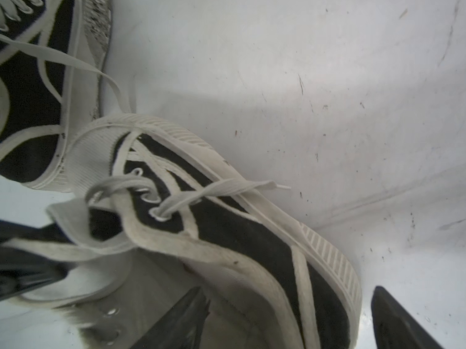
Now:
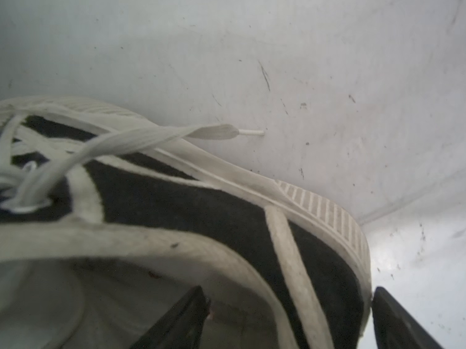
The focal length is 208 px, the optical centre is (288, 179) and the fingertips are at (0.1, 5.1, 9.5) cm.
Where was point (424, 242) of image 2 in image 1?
[414, 230]
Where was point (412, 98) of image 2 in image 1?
[409, 109]
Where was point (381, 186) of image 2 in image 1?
[379, 175]
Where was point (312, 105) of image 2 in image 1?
[332, 107]
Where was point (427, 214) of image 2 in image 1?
[417, 204]
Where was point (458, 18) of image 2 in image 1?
[447, 55]
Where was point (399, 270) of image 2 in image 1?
[390, 253]
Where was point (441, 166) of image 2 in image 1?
[431, 164]
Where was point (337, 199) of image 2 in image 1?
[343, 181]
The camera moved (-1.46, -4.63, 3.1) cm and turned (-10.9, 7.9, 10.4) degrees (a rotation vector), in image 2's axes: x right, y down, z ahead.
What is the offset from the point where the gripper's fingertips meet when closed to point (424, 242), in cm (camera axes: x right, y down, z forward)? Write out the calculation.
Same point in image 1: (414, 230)
Lens distortion: small
Corrected for the turn = (414, 230) rotated by (10.9, -7.9, -10.4) degrees = (379, 169)
Shift in y = 169 - 242 = -73 px
Pixels from centre = 169 - 179 = -10 px
Depth = (focal length * move down - pixels from centre * move ahead) / shift = (208 * (-4.63) - (-10) * 3.1) / (-73) = (-963.04 - (-31)) / (-73) = -932.04 / (-73) = 12.8 cm
Right of the camera ≈ 8.4 cm
Down from the camera ≈ 3.6 cm
From the fingertips = (right, down, depth) - fingertips = (8.4, 3.6, 12.8) - (0.1, 5.1, 9.5) = (8.3, -1.5, 3.3) cm
Would closing now pinch that exact spot? no
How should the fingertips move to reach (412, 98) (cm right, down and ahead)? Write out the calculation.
Same point in image 1: (409, 109)
Lens distortion: small
Corrected for the turn = (409, 109) rotated by (10.9, -7.9, -10.4) degrees = (364, 48)
Shift in y = 48 - 98 = -50 px
Pixels from centre = 48 - 179 = -131 px
Depth = (focal length * move down - pixels from centre * move ahead) / shift = (208 * (-4.63) - (-131) * 3.1) / (-50) = (-963.04 - (-406.1)) / (-50) = -556.94 / (-50) = 11.1 cm
Right of the camera ≈ 6.6 cm
Down from the camera ≈ -4.0 cm
From the fingertips = (right, down, depth) - fingertips = (6.6, -4.0, 11.1) - (0.1, 5.1, 9.5) = (6.5, -9.1, 1.6) cm
Would closing now pinch that exact spot? no
